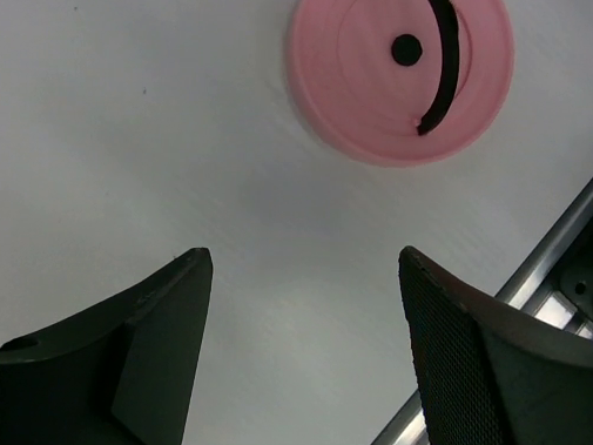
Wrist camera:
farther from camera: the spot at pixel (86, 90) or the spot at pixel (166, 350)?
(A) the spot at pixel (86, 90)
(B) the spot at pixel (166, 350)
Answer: A
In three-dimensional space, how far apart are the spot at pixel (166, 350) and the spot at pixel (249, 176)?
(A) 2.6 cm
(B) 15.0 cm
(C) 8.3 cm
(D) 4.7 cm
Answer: B
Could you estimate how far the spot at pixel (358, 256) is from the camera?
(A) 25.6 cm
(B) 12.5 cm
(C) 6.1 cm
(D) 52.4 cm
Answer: A
